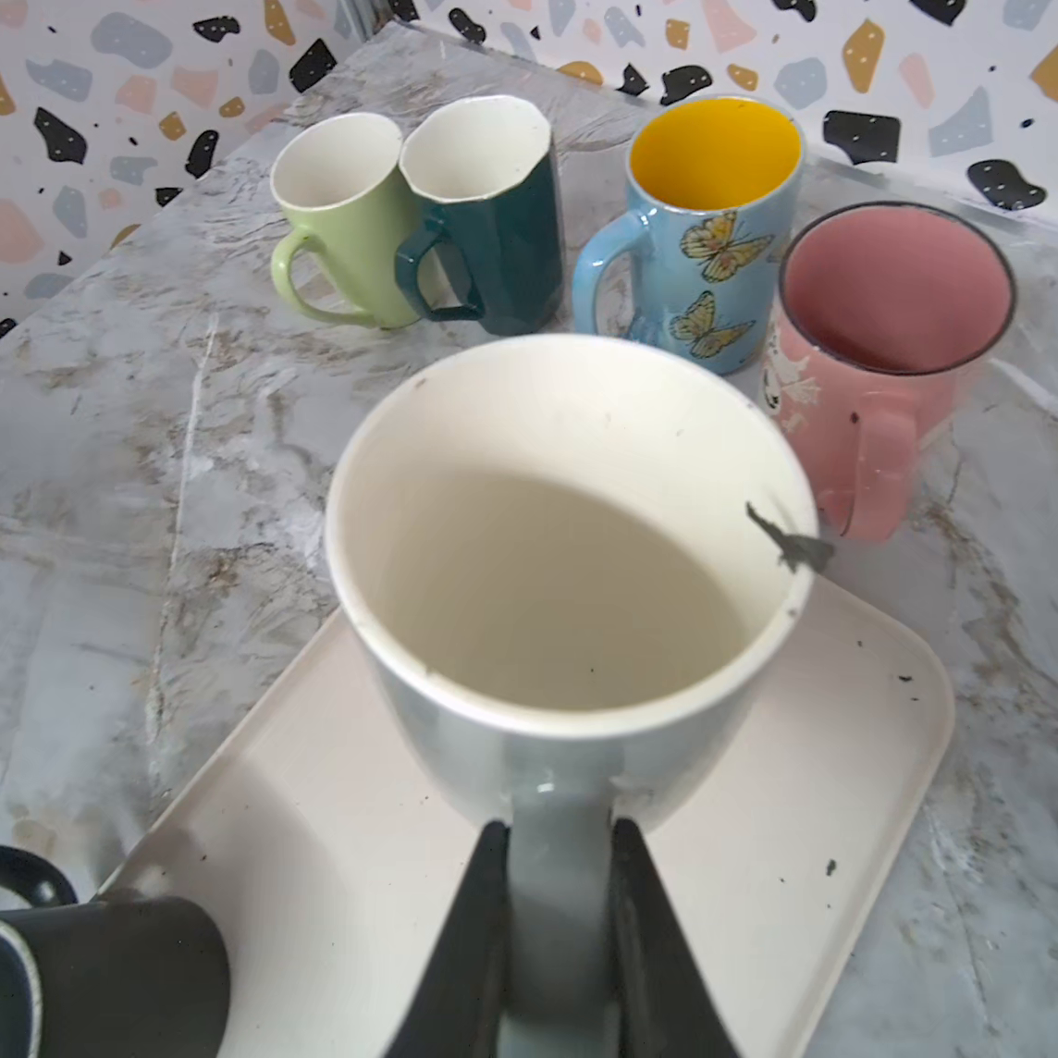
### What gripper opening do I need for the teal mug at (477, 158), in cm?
7.4 cm

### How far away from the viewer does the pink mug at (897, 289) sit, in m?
The camera is 0.276 m from the pink mug at (897, 289).

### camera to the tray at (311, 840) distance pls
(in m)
0.295 m, roughly.

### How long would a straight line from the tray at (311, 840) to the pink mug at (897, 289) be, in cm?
It's about 35.8 cm.

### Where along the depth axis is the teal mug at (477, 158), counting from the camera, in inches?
Estimated at 14.7 in.

